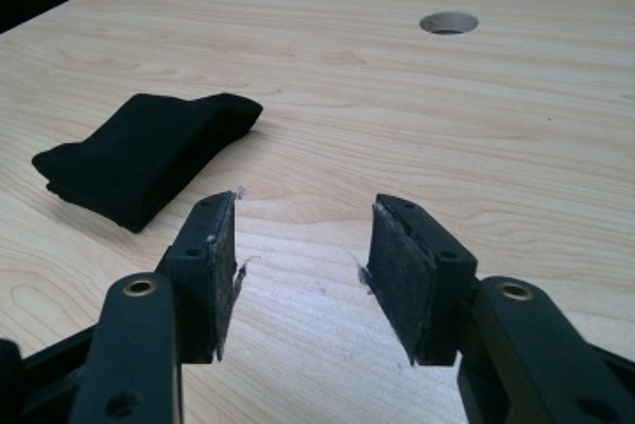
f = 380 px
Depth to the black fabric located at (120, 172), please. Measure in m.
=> Close to 0.216 metres.
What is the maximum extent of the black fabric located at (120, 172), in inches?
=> Roughly 5.1 inches at its longest.
